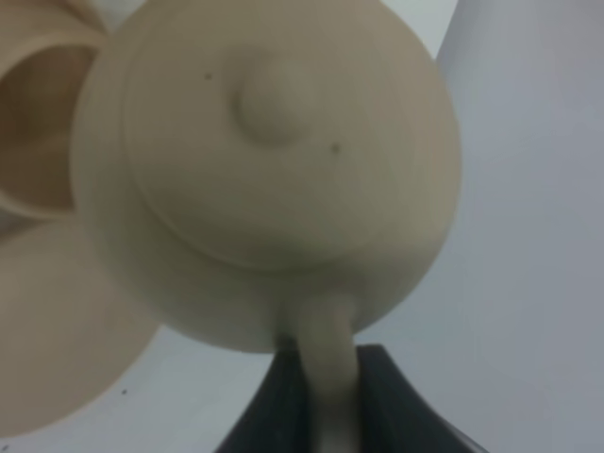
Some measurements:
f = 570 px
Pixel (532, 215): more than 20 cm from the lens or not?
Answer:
Yes.
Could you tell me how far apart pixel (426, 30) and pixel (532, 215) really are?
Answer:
16.4 cm.
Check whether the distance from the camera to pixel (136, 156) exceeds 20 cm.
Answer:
No.
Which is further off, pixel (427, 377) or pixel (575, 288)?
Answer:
Pixel (427, 377).
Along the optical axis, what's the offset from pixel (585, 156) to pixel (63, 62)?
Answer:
-24.0 cm.
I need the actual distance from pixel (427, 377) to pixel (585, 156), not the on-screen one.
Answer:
23.6 cm.
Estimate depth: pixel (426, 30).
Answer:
42.4 cm.
